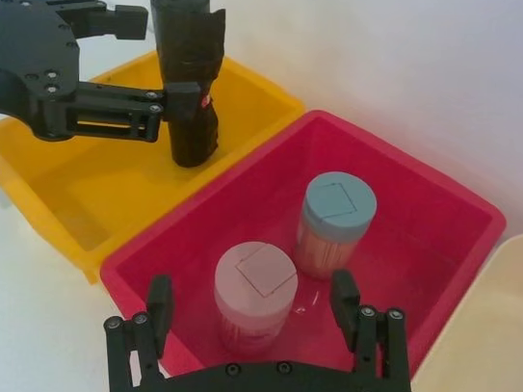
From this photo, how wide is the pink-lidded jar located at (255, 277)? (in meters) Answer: 0.047 m.
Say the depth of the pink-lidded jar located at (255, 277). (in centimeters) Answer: 22.8 cm.
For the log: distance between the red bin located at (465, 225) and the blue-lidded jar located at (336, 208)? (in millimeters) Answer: 122 mm.
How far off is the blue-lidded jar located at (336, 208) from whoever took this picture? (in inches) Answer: 10.4 in.
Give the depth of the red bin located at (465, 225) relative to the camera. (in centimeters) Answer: 30.2 cm.
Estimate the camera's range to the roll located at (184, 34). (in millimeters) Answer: 272 mm.
